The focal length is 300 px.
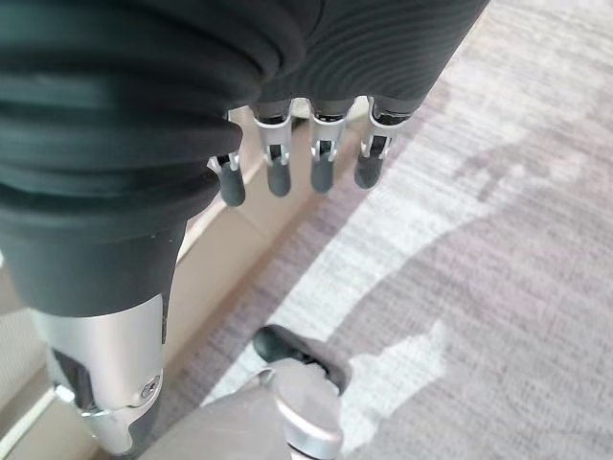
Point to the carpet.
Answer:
[498,288]

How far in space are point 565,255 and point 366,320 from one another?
450 mm

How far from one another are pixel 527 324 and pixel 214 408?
26.17 inches

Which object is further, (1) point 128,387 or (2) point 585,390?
(2) point 585,390

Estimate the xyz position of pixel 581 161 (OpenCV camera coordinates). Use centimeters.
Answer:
(68.1, -19.6, 70.1)

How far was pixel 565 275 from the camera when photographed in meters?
0.624

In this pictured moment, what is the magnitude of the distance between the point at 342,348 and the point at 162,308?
1.880 feet

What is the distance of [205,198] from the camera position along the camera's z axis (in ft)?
0.226

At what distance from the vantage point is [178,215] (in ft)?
0.206

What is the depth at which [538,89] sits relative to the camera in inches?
29.97

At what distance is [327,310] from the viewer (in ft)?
2.046

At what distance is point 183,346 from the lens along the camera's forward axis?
0.388 meters

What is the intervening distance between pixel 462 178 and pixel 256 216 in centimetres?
54.4

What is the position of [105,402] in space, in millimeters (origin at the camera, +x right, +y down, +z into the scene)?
(-42, 35, 67)

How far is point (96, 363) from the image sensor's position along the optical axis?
66 mm

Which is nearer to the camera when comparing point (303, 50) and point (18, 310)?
point (303, 50)

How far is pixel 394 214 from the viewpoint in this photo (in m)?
0.678
